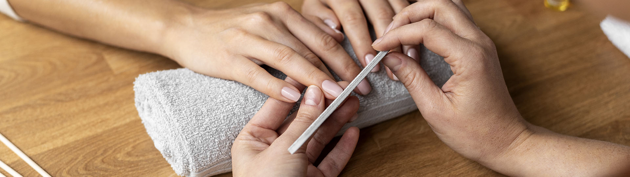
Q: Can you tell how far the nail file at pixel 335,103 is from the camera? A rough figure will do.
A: 52 cm
